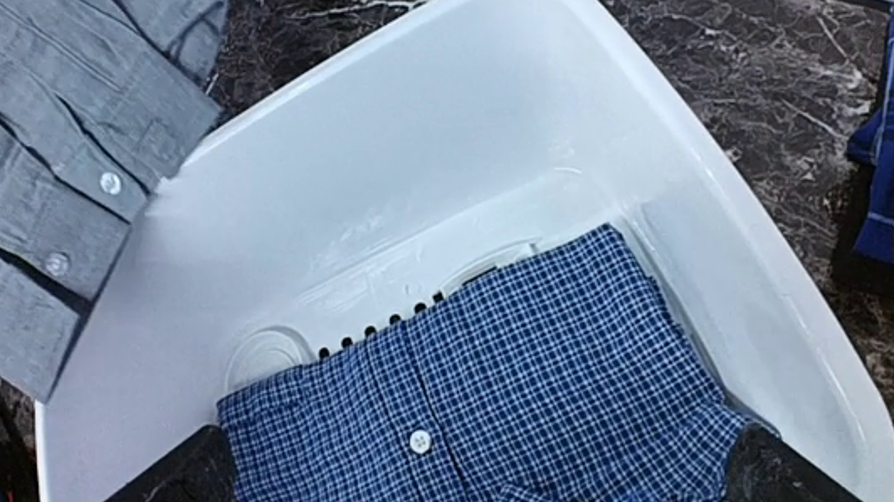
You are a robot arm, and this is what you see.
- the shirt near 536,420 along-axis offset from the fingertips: 12.9 cm
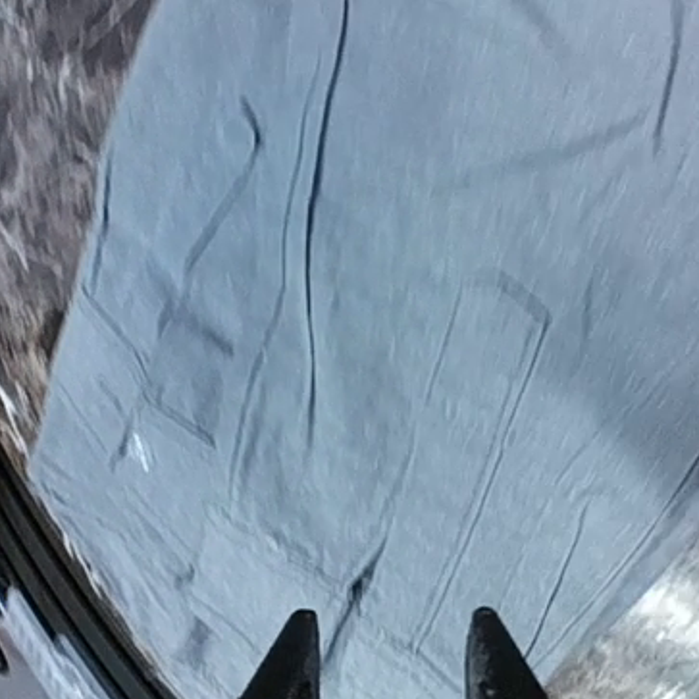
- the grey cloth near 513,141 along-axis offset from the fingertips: 9.1 cm
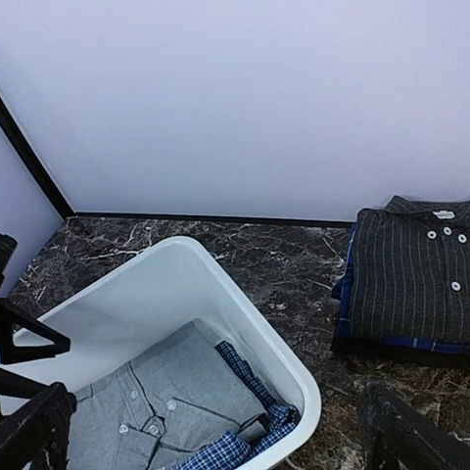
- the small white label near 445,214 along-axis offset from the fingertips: 29.9 cm
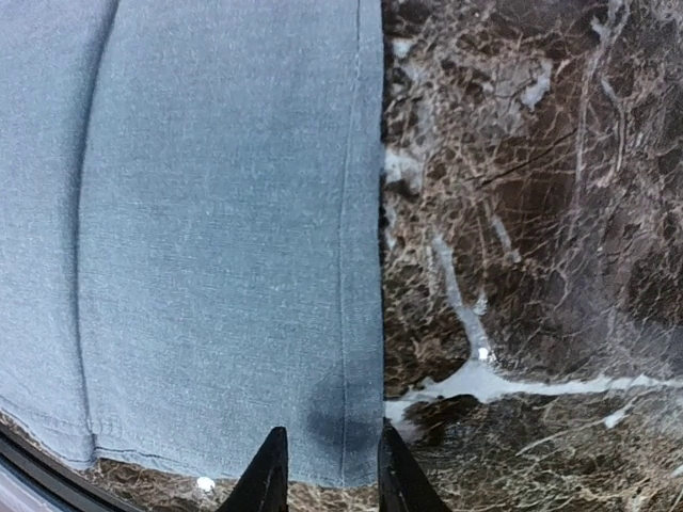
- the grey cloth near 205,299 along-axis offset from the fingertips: 2.6 cm
